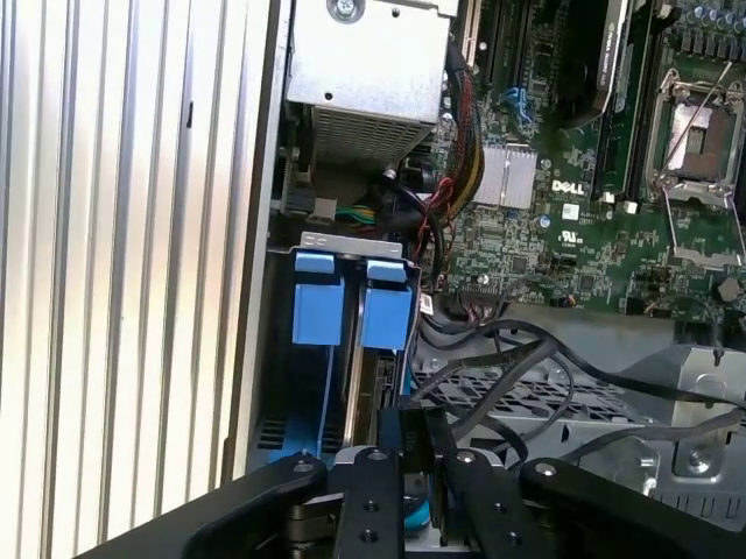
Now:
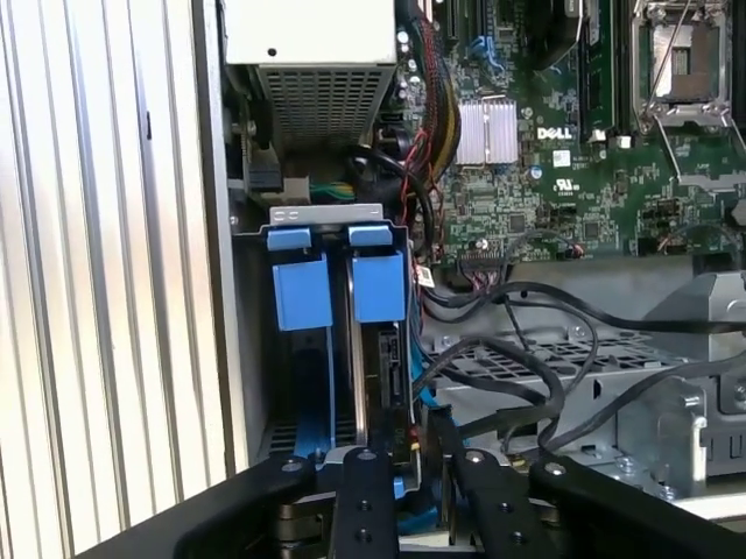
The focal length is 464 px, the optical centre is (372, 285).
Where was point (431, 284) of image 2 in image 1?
[431, 311]
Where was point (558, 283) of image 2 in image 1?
[547, 326]
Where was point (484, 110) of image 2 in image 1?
[506, 155]
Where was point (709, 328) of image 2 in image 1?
[677, 395]
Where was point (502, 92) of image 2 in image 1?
[527, 142]
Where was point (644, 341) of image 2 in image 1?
[616, 394]
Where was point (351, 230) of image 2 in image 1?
[370, 263]
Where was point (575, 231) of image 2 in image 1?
[571, 281]
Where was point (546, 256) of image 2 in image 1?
[540, 300]
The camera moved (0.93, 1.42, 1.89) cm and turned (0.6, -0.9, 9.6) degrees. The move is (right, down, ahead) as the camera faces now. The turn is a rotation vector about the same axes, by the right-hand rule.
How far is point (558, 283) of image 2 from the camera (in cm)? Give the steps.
Match in image 1: (547, 326)
Lens distortion: small
Corrected for the turn = (547, 326) rotated by (-0.6, 0.9, -9.6) degrees = (560, 301)
Disparity in y = 301 - 283 = 18 px
Pixels from centre = 301 - 285 = 16 px
Depth = (focal length * move down - pixels from centre * move ahead) / disparity = (464 * 1.42 - 16 * 1.89) / 18 = (658.88 - 30.24) / 18 = 628.64 / 18 = 34.9 cm
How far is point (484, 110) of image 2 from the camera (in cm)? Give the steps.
Match in image 1: (506, 155)
Lens distortion: small
Corrected for the turn = (506, 155) rotated by (-0.6, 0.9, -9.6) degrees = (490, 139)
Disparity in y = 139 - 110 = 29 px
Pixels from centre = 139 - 285 = -146 px
Depth = (focal length * move down - pixels from centre * move ahead) / disparity = (464 * 1.42 - (-146) * 1.89) / 29 = (658.88 - (-275.94)) / 29 = 934.82 / 29 = 32.2 cm
